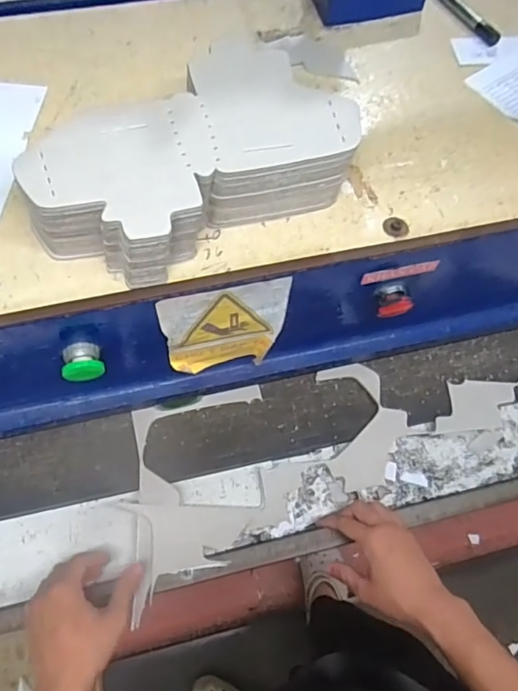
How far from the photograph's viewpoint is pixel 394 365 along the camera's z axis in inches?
28.12

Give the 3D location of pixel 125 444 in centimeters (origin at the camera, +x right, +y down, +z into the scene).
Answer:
(-16.7, 12.4, 64.8)

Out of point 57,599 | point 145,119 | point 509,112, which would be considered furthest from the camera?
point 509,112

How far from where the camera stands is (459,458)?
682mm

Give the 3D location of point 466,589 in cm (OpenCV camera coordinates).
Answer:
(60.1, 70.9, 153.2)

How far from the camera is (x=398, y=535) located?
0.57 metres

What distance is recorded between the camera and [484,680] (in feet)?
1.51

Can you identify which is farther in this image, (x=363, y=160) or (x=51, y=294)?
(x=363, y=160)

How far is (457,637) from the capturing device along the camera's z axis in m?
0.49

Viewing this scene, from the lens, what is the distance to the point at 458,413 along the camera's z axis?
0.69 m

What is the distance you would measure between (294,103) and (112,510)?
19.93 inches

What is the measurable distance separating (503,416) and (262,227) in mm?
441

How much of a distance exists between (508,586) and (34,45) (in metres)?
1.70

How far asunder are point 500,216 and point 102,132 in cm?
38.8

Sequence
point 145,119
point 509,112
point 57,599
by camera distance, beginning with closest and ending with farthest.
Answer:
point 145,119
point 57,599
point 509,112

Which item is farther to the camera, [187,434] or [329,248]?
[187,434]

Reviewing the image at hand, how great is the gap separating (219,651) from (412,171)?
1.30 meters

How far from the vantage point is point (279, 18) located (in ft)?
2.11

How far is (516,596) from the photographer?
1496 mm

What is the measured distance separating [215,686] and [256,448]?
90.8 centimetres

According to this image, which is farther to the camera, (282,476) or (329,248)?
(282,476)

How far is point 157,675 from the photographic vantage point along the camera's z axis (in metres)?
1.33

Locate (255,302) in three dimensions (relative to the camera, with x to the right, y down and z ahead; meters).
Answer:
(-0.003, -0.042, 0.501)
